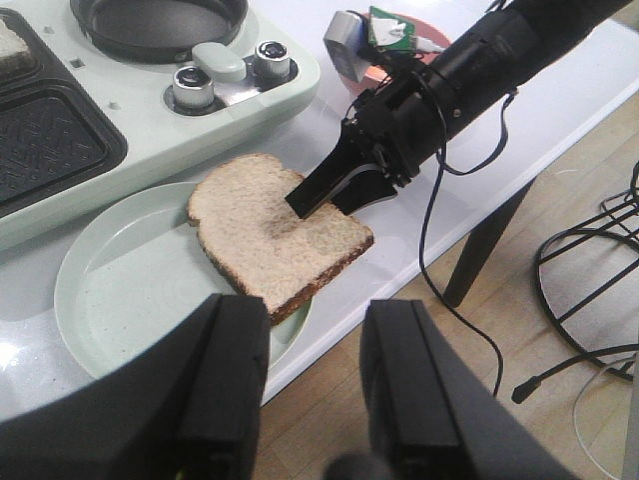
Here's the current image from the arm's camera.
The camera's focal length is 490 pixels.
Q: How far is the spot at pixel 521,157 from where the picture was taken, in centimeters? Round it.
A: 52
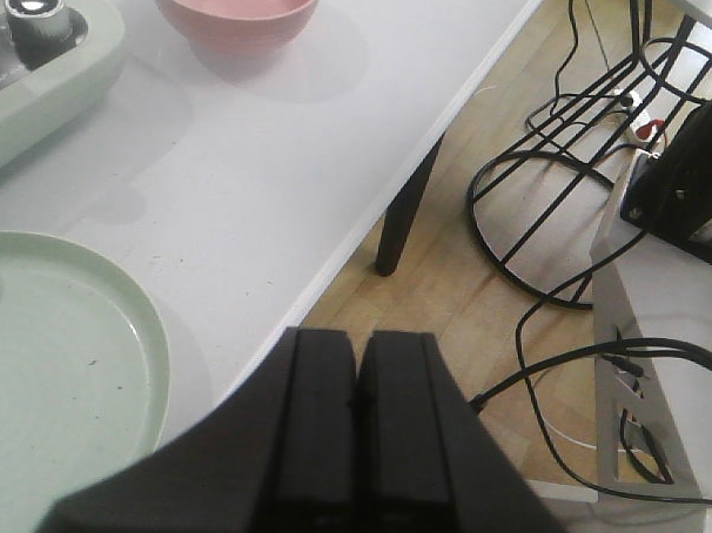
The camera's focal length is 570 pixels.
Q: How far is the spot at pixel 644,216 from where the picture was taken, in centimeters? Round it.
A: 43
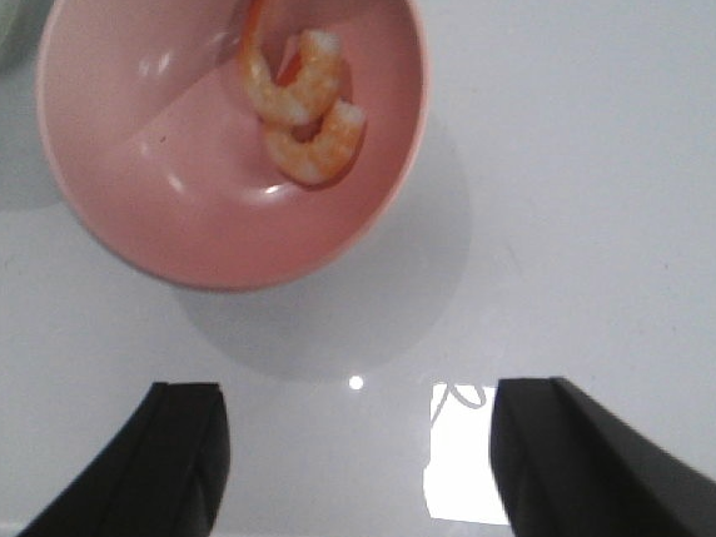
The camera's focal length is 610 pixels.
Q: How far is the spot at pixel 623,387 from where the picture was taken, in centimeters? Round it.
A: 27
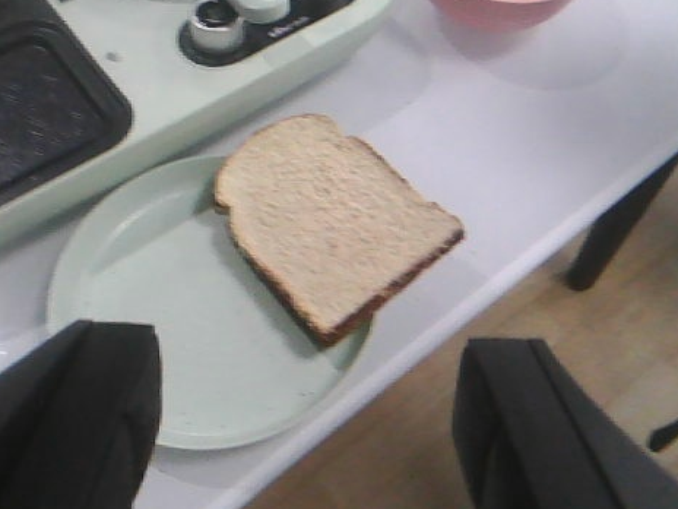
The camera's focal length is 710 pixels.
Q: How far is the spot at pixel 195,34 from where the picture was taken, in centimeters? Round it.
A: 43
